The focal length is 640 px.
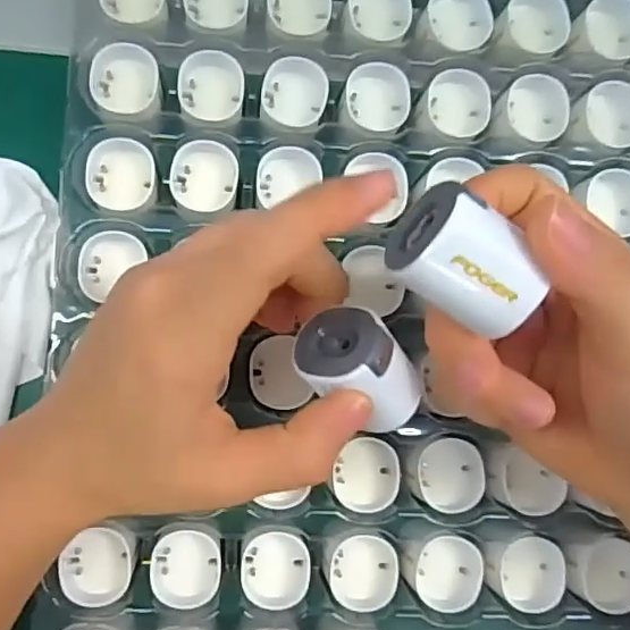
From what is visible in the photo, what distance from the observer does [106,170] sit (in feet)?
0.892

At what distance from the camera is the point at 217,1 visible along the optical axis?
0.283 metres

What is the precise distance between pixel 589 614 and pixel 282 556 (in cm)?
13.1

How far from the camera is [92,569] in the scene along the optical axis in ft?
0.849

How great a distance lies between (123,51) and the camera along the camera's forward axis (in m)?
0.268

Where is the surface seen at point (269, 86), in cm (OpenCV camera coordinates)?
(-2.1, -10.1, 28.2)

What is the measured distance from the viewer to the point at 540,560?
28.5 cm

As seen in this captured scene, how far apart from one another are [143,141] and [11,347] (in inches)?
4.30

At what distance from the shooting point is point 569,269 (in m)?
0.172

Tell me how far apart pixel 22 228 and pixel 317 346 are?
16.5cm

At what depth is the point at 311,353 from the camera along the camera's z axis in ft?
0.654

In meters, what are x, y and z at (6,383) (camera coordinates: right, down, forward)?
(-0.139, 0.031, 0.277)

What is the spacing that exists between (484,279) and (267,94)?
0.158m

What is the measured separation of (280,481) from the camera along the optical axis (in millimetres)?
183

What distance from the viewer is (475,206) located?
169 millimetres

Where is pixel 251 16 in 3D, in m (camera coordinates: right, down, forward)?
(-0.031, -0.137, 0.294)
